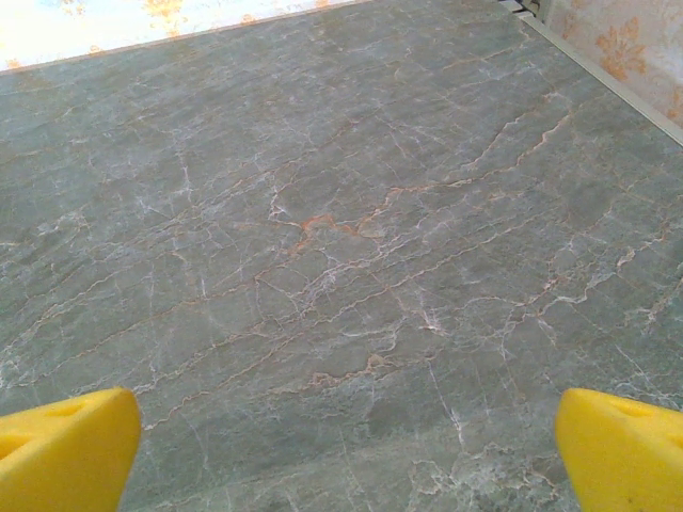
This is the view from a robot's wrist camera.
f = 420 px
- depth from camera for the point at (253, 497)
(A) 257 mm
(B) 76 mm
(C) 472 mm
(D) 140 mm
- (D)
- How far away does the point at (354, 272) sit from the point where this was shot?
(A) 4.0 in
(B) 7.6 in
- (B)
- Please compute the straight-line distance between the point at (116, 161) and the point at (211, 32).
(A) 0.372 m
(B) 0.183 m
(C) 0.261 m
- (B)
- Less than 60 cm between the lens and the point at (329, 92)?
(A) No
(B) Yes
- (B)
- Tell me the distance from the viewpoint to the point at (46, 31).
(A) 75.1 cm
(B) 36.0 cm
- (B)
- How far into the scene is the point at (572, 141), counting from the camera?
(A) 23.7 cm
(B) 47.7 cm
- (A)
